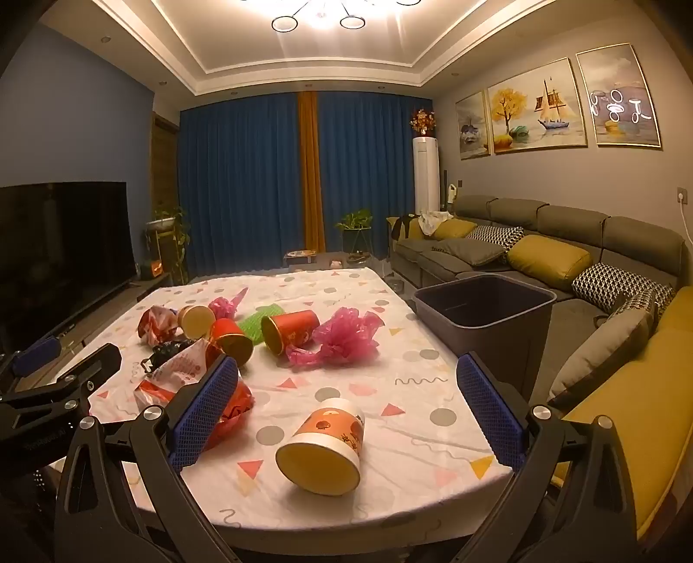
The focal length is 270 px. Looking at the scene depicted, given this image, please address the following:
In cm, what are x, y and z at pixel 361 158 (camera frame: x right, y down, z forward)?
(21.9, -168.6, 335.0)

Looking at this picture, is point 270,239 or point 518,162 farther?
point 270,239

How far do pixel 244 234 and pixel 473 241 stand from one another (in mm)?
2774

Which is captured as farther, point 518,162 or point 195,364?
point 518,162

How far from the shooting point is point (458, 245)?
2108mm

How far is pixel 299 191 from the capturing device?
3.347m

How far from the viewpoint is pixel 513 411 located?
6.4 centimetres

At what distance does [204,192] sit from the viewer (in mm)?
3104

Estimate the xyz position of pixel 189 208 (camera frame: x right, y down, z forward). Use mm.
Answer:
(-2129, -1017, 3119)

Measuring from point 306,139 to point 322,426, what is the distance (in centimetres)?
361.5

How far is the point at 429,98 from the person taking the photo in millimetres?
3201

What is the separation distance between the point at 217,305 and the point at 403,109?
3.881 metres

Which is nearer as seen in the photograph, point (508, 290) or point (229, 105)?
point (508, 290)

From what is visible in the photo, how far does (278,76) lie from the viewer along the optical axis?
2.499 m

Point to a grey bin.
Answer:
(490,321)

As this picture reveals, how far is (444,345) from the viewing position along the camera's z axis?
427mm

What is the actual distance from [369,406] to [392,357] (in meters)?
0.116

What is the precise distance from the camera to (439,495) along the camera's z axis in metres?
0.176
